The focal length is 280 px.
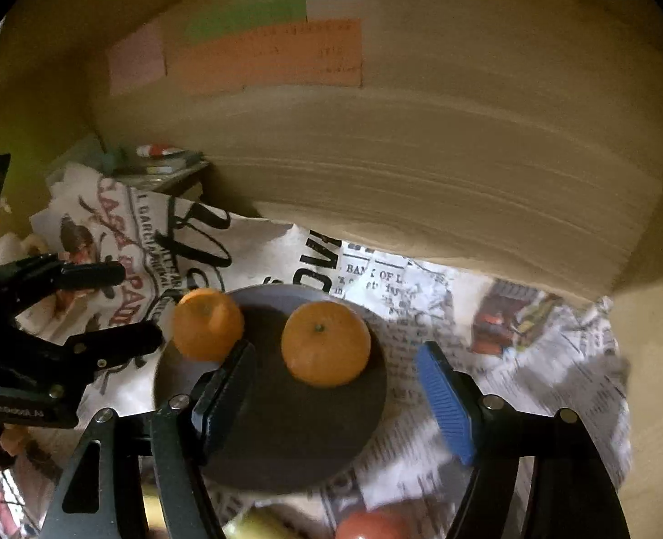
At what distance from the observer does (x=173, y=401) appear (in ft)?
0.23

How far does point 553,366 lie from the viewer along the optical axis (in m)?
0.22

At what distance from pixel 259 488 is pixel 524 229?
307 mm

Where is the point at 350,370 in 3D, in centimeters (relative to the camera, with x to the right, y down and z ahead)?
(1.3, 7.1, 18.9)

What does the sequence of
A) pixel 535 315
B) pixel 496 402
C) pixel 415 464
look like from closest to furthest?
pixel 496 402 < pixel 415 464 < pixel 535 315

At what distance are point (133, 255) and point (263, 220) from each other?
15.7cm

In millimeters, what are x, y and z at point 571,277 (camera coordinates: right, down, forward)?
(258, 7, 221)

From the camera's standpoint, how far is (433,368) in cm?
9.2

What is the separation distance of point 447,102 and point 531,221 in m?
0.13

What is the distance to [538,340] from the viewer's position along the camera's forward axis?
24.4 cm

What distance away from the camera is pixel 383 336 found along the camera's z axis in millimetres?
265

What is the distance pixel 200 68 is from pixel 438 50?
0.24 metres

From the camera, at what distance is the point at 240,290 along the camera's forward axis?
27.0 centimetres

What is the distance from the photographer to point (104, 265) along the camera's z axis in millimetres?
155

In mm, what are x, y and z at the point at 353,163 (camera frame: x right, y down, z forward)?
(21, -99, 251)

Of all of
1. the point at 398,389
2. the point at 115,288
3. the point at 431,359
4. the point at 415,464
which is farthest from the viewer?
the point at 115,288

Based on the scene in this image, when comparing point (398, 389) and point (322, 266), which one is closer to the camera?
point (398, 389)

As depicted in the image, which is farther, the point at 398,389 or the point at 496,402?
the point at 398,389

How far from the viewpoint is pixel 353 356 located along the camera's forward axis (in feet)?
0.62

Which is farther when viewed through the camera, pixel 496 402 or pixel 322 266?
pixel 322 266

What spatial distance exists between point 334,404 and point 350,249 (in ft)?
0.55

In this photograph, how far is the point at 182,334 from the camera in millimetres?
200

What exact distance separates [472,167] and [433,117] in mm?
54
